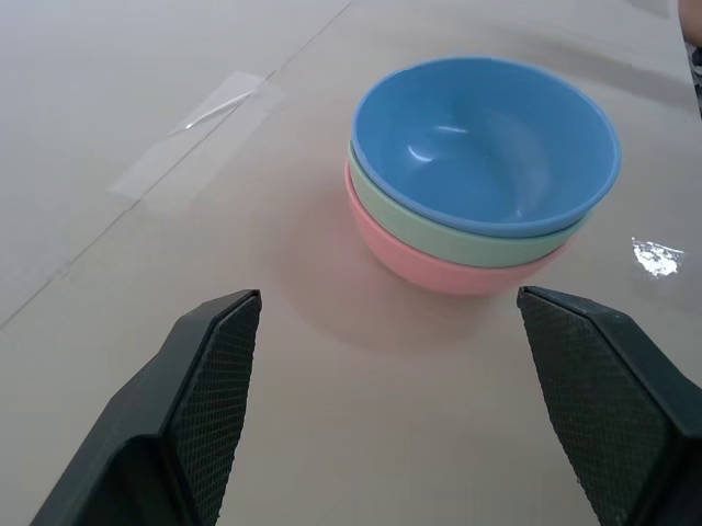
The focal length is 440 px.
| 3D dist the green bowl seen at x=437, y=228 to the pink bowl seen at x=438, y=267 | 0.025 meters |
| the pink bowl seen at x=438, y=267 distance from lens | 0.205 meters |
| which farther the blue bowl seen at x=485, y=141 vs the green bowl seen at x=437, y=228 | the blue bowl |
| range to point x=552, y=368 | 0.087 meters |
| estimated depth of point x=211, y=186 | 0.294 meters |
